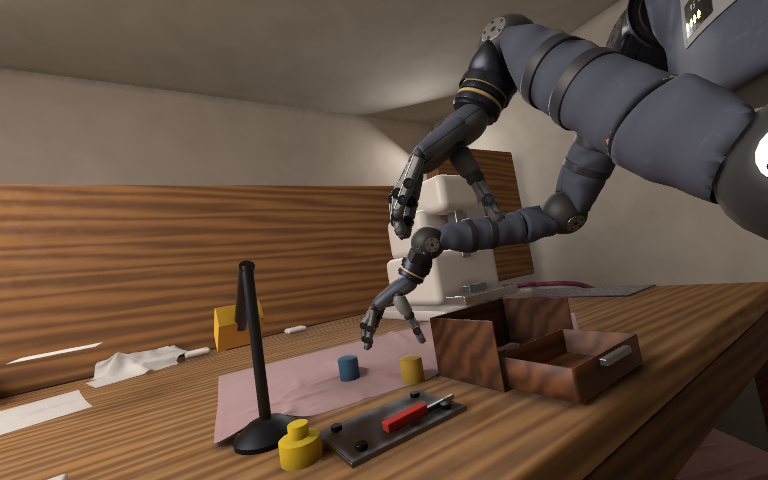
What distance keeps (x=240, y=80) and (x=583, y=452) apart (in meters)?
3.208

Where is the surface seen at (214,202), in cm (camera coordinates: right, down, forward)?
(-88.1, -19.5, 177.0)

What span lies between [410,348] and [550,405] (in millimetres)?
551

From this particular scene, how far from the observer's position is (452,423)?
1.756 feet

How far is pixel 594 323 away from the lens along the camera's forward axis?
1011mm

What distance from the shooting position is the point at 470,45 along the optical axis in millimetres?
2838

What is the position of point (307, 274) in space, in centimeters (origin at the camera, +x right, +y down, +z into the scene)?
(-44.3, 20.0, 197.5)

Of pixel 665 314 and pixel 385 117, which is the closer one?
pixel 665 314

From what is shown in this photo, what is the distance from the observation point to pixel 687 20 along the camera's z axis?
0.401 meters

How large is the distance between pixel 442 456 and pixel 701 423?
590 millimetres

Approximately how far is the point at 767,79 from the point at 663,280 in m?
2.768

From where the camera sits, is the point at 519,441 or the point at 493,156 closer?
the point at 519,441

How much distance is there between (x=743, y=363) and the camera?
85.5 centimetres

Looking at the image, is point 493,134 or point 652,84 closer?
point 652,84

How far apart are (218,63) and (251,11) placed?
609mm

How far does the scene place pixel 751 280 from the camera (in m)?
2.122

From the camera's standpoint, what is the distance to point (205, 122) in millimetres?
2914

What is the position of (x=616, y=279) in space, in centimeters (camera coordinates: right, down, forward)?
(188.0, 31.9, 275.5)

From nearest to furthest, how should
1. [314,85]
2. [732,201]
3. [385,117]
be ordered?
[732,201], [314,85], [385,117]

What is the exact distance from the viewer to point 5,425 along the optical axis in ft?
2.999

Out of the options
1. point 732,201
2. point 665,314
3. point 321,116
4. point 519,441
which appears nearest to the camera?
point 732,201

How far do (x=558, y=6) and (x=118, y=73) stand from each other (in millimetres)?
3295

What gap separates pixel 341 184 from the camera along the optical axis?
352.7 centimetres
